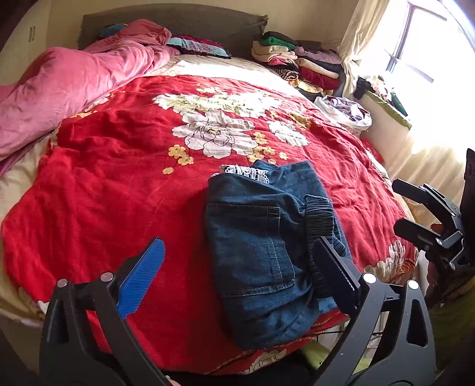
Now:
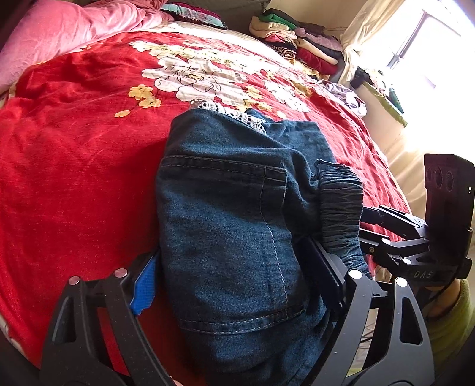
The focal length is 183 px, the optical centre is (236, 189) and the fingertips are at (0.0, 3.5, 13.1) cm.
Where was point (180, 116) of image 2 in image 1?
[214, 177]
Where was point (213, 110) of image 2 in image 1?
[234, 173]
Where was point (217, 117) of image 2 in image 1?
[238, 178]
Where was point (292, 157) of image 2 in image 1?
[283, 199]
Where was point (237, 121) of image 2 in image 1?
[249, 179]
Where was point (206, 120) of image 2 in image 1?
[232, 181]
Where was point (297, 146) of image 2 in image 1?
[291, 184]
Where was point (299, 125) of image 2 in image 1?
[294, 167]
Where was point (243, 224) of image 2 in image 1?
[256, 238]
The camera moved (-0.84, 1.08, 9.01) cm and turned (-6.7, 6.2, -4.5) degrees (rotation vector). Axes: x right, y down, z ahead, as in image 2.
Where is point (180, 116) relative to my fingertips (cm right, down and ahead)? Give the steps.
Same point in image 1: (214, 177)
Lens distortion: too large to triangulate
Depth by eye ≈ 11.7 cm
Right of the camera ≈ -4.0 cm
Down from the camera ≈ -5.1 cm
From the fingertips = (right, down, depth) − fingertips = (-4.0, -5.1, 11.7) − (0.0, 3.5, 13.1) = (-4.0, -8.6, -1.4) cm
Between the fingers? no
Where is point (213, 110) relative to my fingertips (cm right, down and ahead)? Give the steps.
Same point in image 1: (234, 173)
Lens distortion: too large to triangulate
Depth by eye ≈ 11.6 cm
Right of the camera ≈ -1.6 cm
Down from the camera ≈ -5.4 cm
From the fingertips = (right, down, depth) − fingertips = (-1.6, -5.4, 11.6) − (0.0, 3.5, 13.1) = (-1.6, -8.9, -1.5) cm
Between the fingers? no
